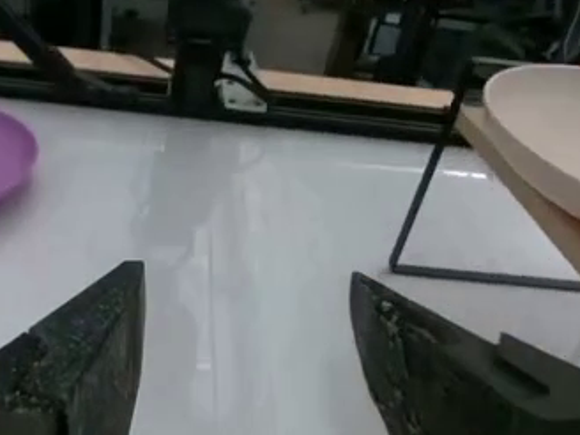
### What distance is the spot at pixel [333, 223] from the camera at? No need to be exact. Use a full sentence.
Looking through the camera, the spot at pixel [333, 223] is about 510 mm away.

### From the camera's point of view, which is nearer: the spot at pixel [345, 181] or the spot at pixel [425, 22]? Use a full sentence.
Of the spot at pixel [345, 181] and the spot at pixel [425, 22], nearest the camera position is the spot at pixel [345, 181].

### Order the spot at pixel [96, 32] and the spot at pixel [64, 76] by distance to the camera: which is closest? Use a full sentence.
Of the spot at pixel [96, 32] and the spot at pixel [64, 76], the shallower in depth is the spot at pixel [64, 76].

